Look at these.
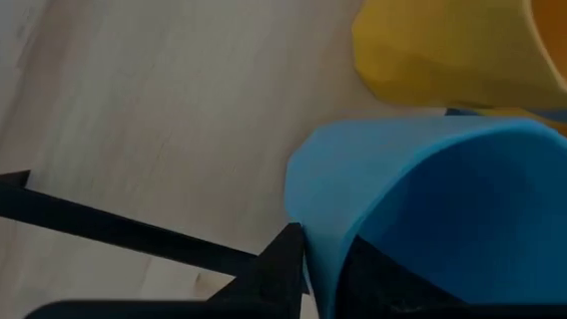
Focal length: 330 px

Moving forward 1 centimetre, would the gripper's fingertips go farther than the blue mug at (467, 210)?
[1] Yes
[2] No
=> 2
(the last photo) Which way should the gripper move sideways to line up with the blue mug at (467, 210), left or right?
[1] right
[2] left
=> 1
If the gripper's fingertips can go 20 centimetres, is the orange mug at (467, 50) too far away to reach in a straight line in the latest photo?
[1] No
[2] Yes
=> 1
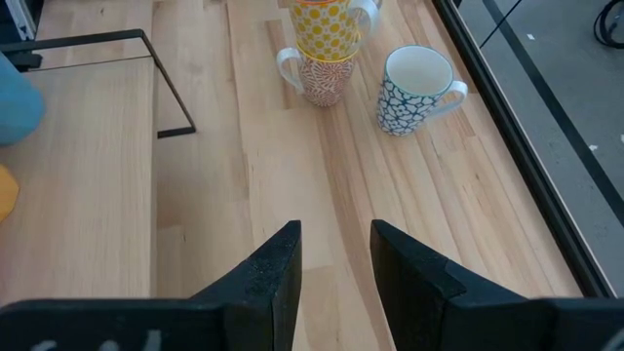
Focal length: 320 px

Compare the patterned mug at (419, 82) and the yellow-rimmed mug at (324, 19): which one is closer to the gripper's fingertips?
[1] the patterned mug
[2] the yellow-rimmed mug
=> 2
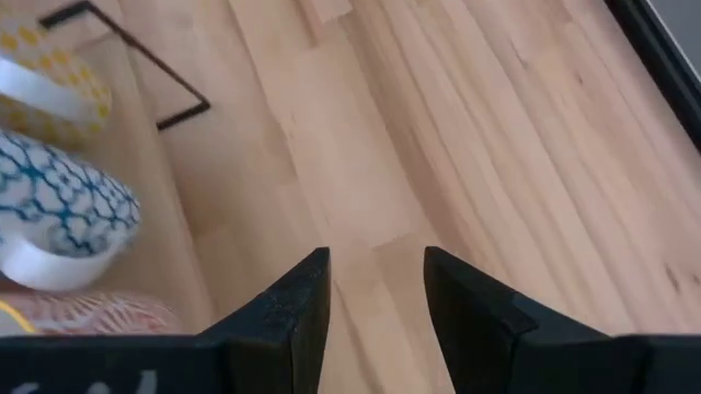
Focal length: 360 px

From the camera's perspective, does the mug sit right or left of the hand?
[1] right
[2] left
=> 2
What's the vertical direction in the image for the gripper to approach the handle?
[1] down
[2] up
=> 2
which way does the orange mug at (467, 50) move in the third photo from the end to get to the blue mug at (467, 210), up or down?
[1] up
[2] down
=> 2
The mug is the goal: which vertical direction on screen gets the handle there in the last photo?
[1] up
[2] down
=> 2
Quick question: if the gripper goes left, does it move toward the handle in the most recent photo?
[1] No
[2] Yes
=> 2
